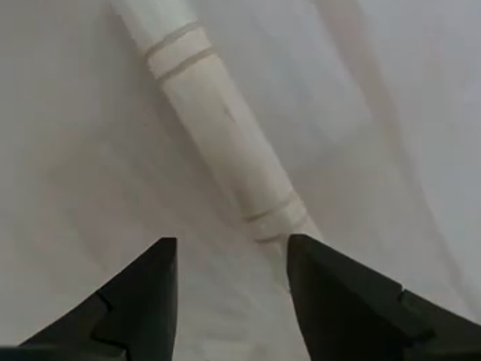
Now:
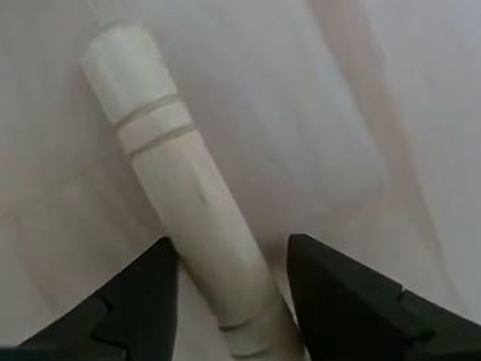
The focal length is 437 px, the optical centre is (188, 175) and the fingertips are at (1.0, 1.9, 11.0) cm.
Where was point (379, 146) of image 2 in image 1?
[364, 93]
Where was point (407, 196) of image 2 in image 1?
[390, 137]
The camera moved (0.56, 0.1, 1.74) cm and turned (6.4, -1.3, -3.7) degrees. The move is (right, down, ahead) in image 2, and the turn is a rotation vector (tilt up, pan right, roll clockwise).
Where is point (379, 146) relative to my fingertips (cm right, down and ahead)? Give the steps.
Same point in image 1: (364, 93)
Lens distortion: small
Corrected for the turn = (364, 93) rotated by (-6.4, 1.3, 3.7) degrees = (377, 154)
Disparity in y = 154 - 146 = 8 px, too small to triangulate
Estimated depth ≈ 11.5 cm
Right of the camera = (x - centre x) * depth / focal length = (379 - 188) * 11.5 / 437 = 5.0 cm
Down from the camera = (y - centre y) * depth / focal length = (146 - 175) * 11.5 / 437 = -0.8 cm
Offset = (right, down, depth) - fingertips = (5.0, -0.8, 11.5) - (1.0, 1.9, 11.0) = (4.0, -2.7, 0.5) cm
Between the fingers? no
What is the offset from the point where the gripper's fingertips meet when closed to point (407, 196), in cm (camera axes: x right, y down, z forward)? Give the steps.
Same point in image 1: (390, 137)
Lens distortion: small
Corrected for the turn = (390, 137) rotated by (-6.4, 1.3, 3.7) degrees = (402, 199)
Disparity in x = 402 - 407 = -5 px, too small to triangulate
Estimated depth ≈ 11.7 cm
Right of the camera = (x - centre x) * depth / focal length = (407 - 188) * 11.7 / 437 = 5.9 cm
Down from the camera = (y - centre y) * depth / focal length = (196 - 175) * 11.7 / 437 = 0.6 cm
Offset = (right, down, depth) - fingertips = (5.9, 0.6, 11.7) - (1.0, 1.9, 11.0) = (4.9, -1.3, 0.7) cm
Between the fingers? maybe
